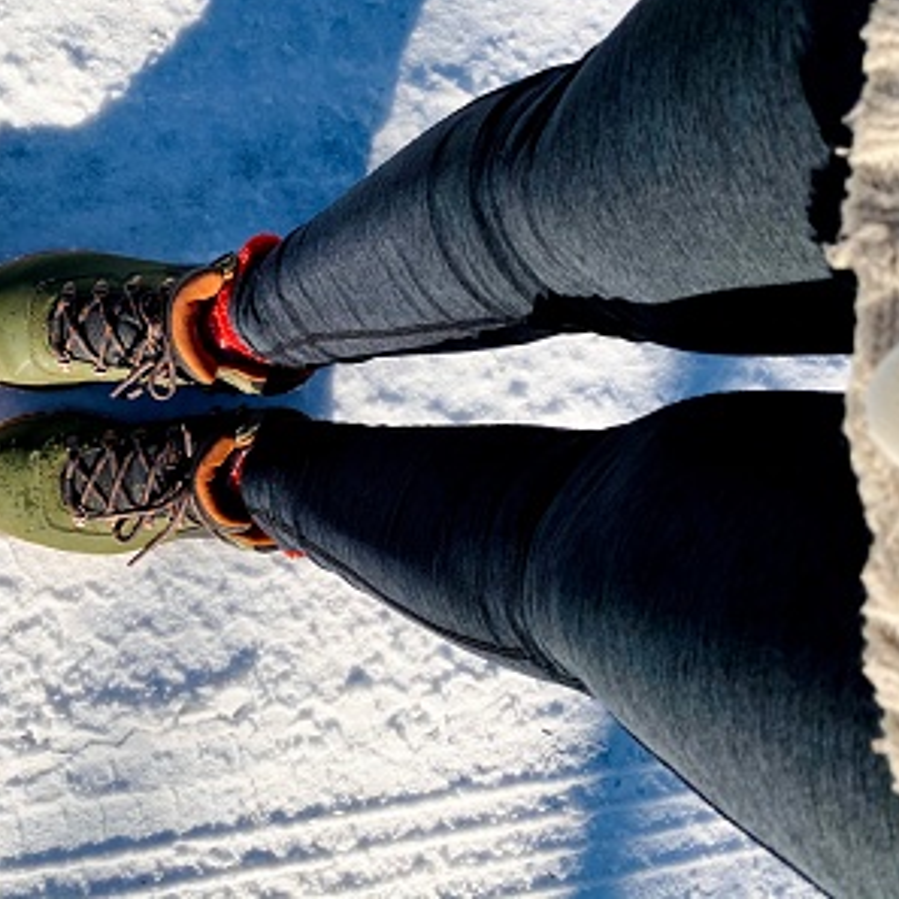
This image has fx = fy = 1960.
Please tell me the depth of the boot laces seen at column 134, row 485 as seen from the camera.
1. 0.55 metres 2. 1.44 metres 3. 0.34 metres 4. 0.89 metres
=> 2.
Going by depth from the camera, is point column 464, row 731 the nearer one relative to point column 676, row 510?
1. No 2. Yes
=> 1.
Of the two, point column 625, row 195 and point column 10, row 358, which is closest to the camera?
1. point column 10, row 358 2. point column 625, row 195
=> 2.
